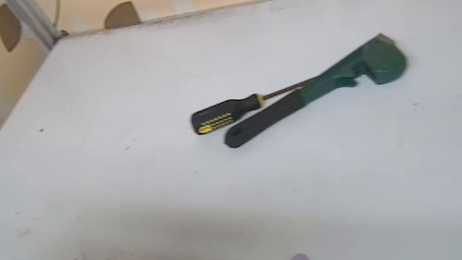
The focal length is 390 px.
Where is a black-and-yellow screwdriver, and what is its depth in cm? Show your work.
Position in the image: (216, 117)
Edge pixels: (192, 125), (312, 79)
Span in pixels = √((312 - 192)² + (125 - 79)²) = 129 px
True span ≈ 15.9 cm
Distance from the camera = focal length × true span / span in pixels = 390 × 15.9 / 129 = 48.1 cm
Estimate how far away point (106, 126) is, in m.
0.592
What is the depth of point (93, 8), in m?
0.771
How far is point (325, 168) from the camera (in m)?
0.410
